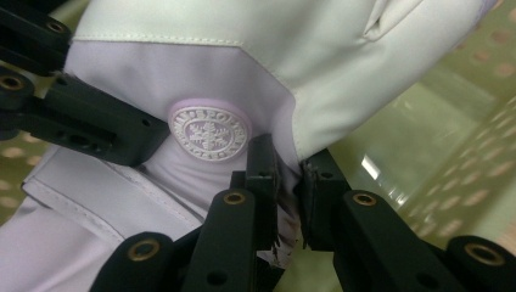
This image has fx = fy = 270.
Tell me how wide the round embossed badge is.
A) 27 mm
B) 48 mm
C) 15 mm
A
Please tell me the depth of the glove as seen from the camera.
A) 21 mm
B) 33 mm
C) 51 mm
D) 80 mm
D
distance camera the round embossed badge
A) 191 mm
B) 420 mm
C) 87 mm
C
